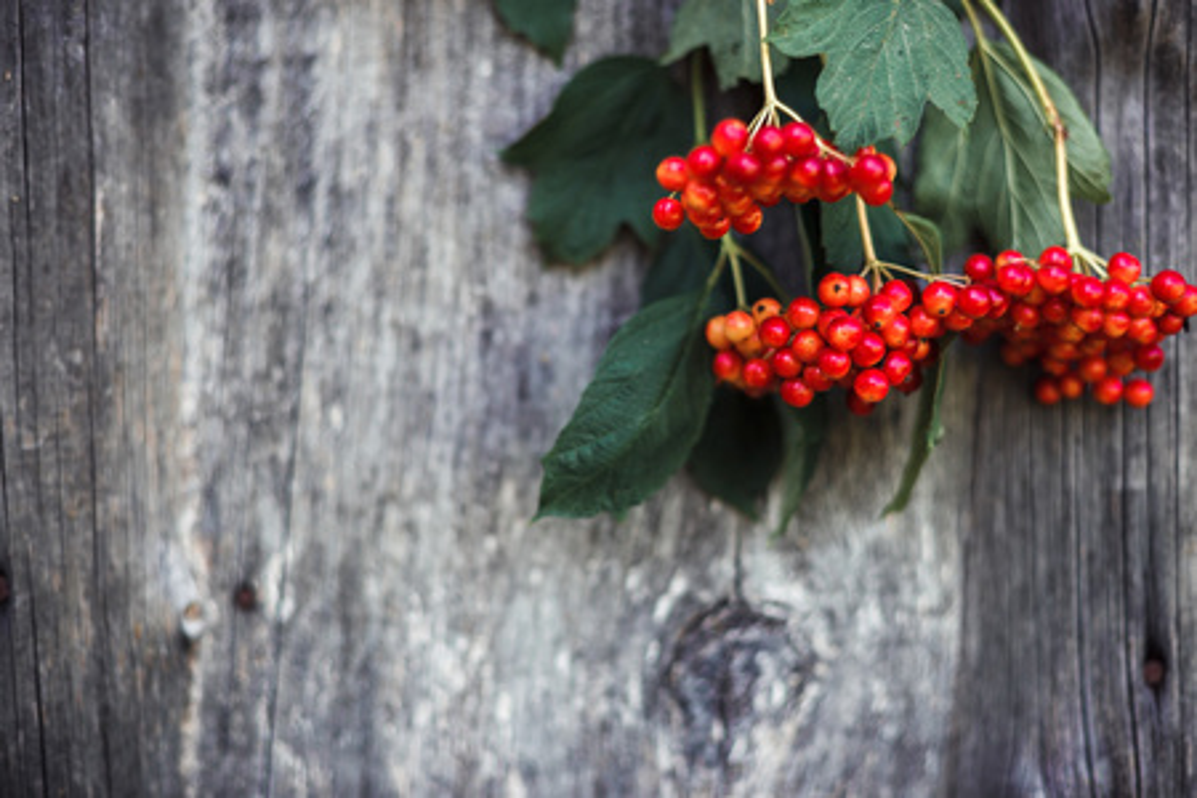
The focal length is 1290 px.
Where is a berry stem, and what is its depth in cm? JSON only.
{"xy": [698, 97], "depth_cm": 37.6}
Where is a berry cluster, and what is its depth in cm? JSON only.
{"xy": [762, 176], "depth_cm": 29.7}
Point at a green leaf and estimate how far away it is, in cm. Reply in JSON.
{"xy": [634, 413], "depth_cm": 34.5}
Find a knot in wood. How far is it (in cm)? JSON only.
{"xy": [730, 679], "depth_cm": 38.9}
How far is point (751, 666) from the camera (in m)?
0.390
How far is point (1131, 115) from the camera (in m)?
0.388
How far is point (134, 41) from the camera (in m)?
0.362
